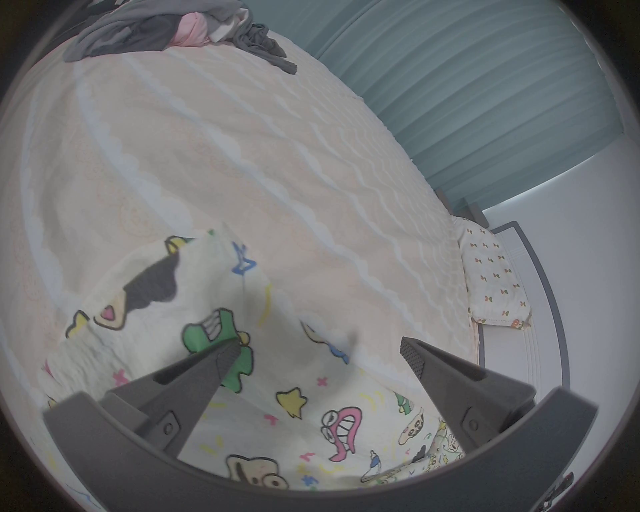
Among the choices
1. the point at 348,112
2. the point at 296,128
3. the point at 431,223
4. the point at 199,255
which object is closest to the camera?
the point at 199,255

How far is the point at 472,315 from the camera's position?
54.3cm

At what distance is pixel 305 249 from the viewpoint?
0.136 meters

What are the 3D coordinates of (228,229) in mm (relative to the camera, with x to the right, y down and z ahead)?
(-58, -17, 103)

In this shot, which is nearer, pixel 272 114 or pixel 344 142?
pixel 272 114

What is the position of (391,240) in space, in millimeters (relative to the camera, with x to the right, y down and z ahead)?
(104, -21, 238)

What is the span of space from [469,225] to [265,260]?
1150mm

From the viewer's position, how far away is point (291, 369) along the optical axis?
0.097 meters

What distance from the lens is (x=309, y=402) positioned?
95 millimetres

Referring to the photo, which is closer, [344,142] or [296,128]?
[296,128]

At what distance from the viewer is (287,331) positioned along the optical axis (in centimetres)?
10.5

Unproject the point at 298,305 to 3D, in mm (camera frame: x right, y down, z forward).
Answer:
(-14, 35, 116)

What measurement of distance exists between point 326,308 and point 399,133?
1.347 m

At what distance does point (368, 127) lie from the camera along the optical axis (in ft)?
1.498

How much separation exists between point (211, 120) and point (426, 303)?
375 millimetres

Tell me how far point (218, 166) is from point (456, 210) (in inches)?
66.38

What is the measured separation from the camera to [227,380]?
73 millimetres

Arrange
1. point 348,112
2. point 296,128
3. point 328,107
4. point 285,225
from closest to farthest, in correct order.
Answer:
point 285,225 < point 296,128 < point 328,107 < point 348,112

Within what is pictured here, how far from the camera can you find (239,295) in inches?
3.71

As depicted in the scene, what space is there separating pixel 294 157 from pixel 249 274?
13.5 centimetres

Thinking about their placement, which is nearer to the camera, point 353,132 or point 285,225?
point 285,225

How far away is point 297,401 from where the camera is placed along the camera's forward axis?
0.090 metres

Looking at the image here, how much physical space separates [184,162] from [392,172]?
433mm
